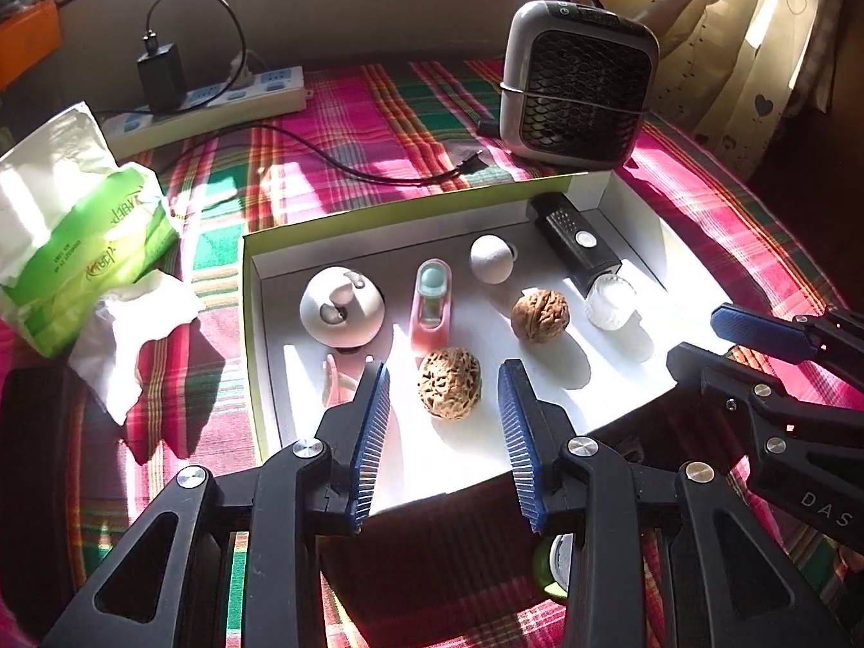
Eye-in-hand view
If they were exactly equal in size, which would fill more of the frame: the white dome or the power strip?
the white dome
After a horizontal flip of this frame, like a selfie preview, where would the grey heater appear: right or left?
left
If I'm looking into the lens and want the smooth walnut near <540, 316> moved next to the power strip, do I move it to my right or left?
right
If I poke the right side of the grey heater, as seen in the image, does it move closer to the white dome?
yes
